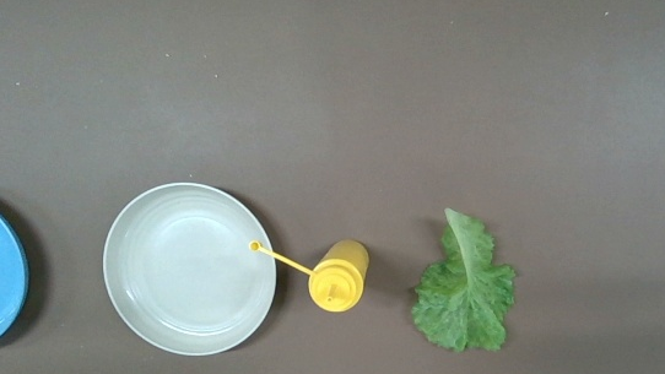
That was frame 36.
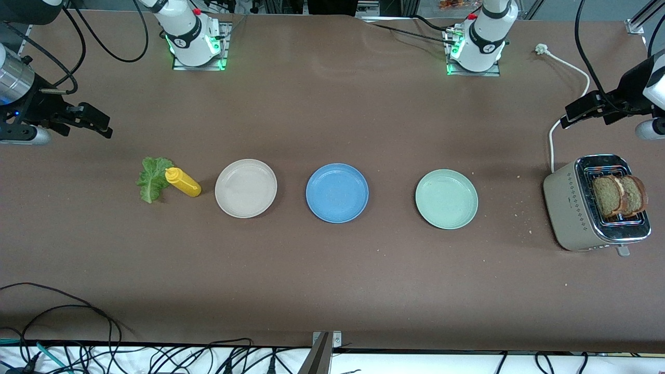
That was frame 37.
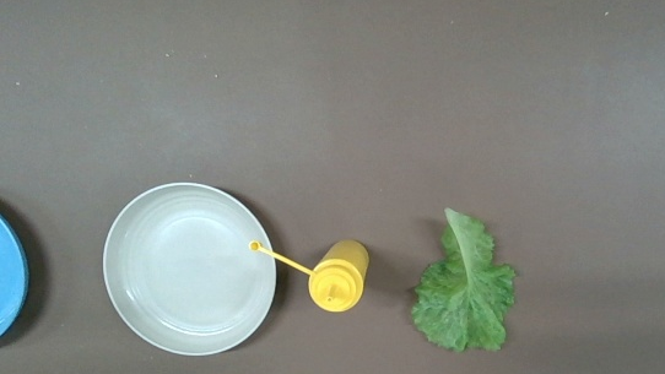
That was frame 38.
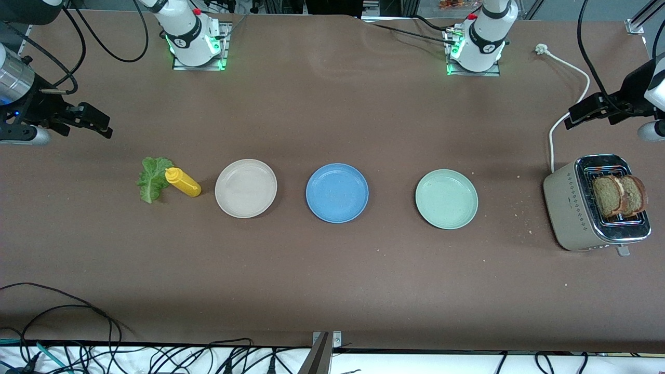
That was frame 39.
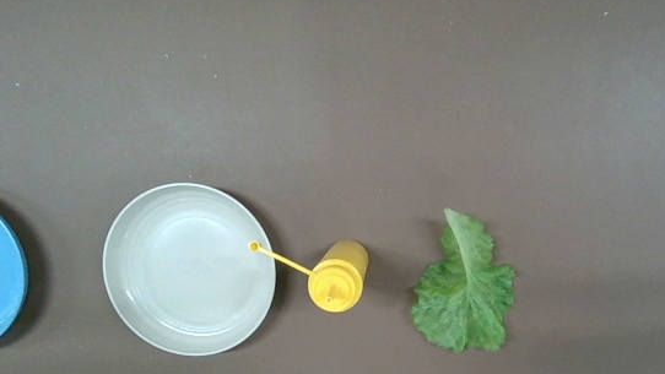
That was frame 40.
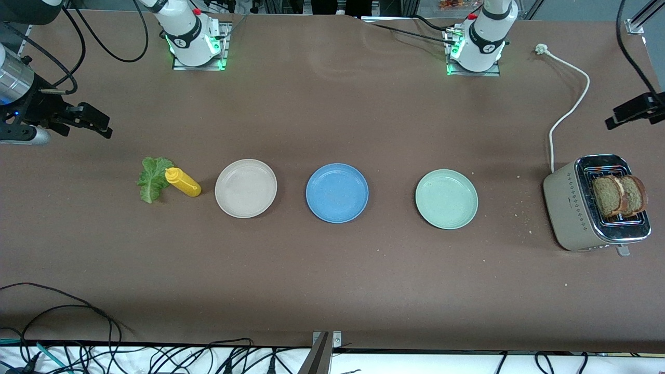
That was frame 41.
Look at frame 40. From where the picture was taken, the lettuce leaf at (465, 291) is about 530 mm away.
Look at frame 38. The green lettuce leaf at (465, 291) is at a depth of 530 mm.
